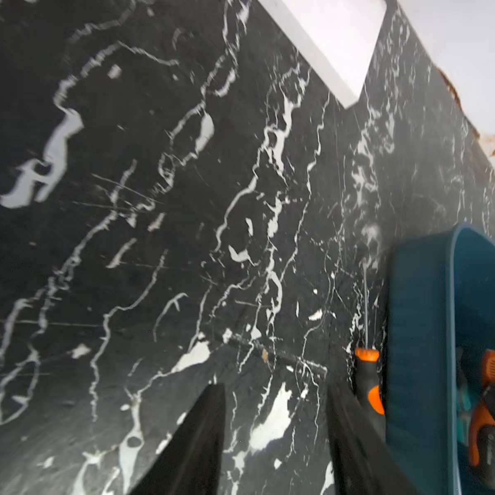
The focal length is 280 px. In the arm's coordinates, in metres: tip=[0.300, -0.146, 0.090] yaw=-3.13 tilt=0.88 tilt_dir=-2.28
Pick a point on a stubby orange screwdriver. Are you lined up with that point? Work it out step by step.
Stubby orange screwdriver: at (492, 449)
Where the gripper would land if it went straight down: (189, 353)
Gap right in the picture ≈ 0.246 m
Gap up in the picture ≈ -0.096 m
Picture right, in the arm's axes = (cos(yaw), sin(yaw)) = (cos(-3.13), sin(-3.13)) = (-1.000, -0.012)
Picture up, in the arm's axes = (-sin(yaw), cos(yaw)) = (0.012, -1.000)
Move = gap right × picture right + gap up × picture up = 0.246 × (-1.000, -0.012) + (-0.096) × (0.012, -1.000) = (-0.247, 0.093) m
New position = tip + move = (0.300, -0.146) + (-0.247, 0.093) = (0.053, -0.053) m
Length of the move = √((-0.247)² + 0.093²) = 0.264 m
Lined up (within 0.02 m)? 0.264 ≥ 0.02, so no
